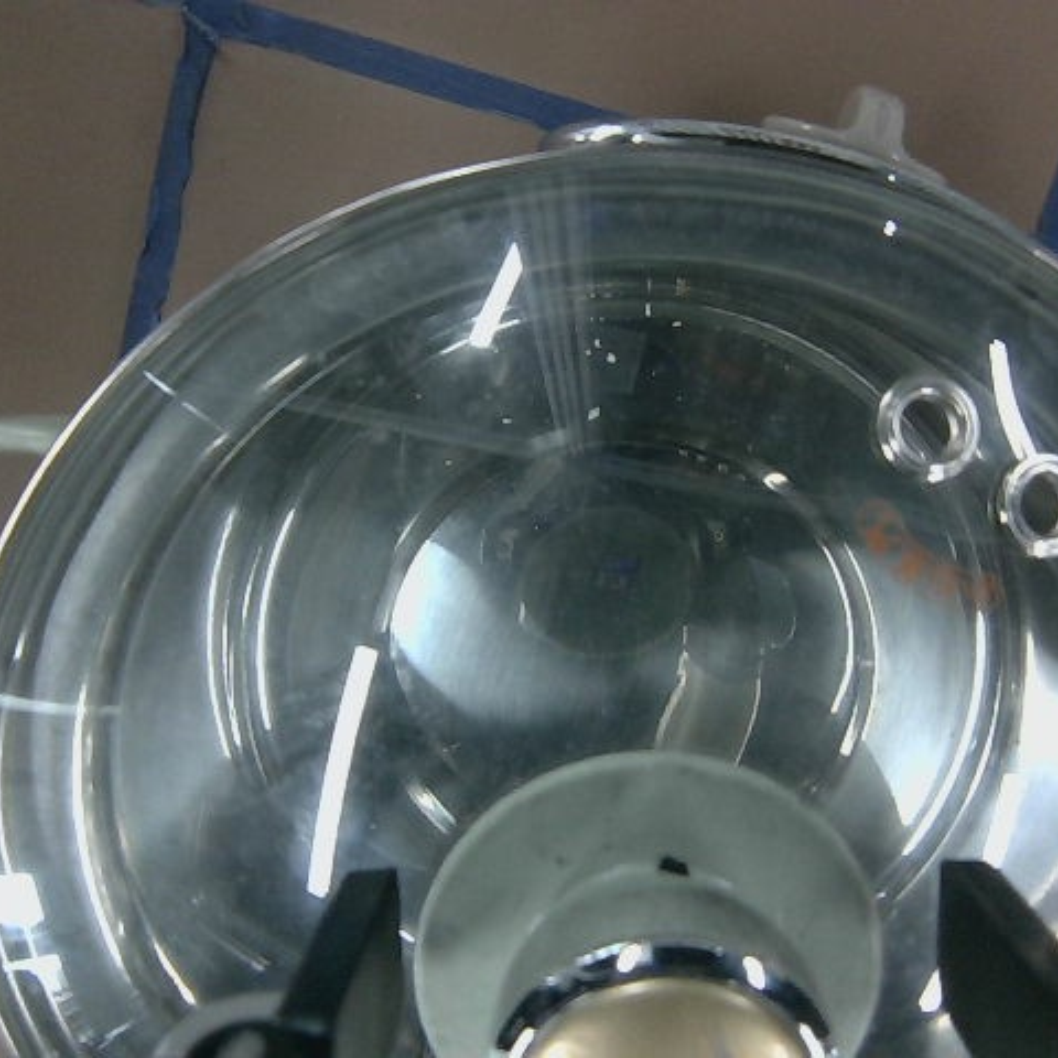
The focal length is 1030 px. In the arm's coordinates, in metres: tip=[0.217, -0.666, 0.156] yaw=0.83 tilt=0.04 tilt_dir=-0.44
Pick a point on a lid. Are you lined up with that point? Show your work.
Lid: at (840, 574)
Going straight down, the gripper lands at: (664, 898)
Offset right in the picture ≈ 0.056 m
Offset up in the picture ≈ 0.027 m
Picture right, in the arm's axes = (cos(yaw), sin(yaw)) = (cos(0.83), sin(0.83)) = (0.675, 0.738)
Picture up, in the arm's axes = (-sin(yaw), cos(yaw)) = (-0.738, 0.675)
Move = offset right × picture right + offset up × picture up = 0.056 × (0.675, 0.738) + 0.027 × (-0.738, 0.675) = (0.018, 0.060) m
Goal = tip + move = (0.217, -0.666) + (0.018, 0.060) = (0.235, -0.606) m
Distance to move = √(0.018² + 0.060²) = 0.063 m
Lined up (within 0.02 m)? 0.063 ≥ 0.02, so no
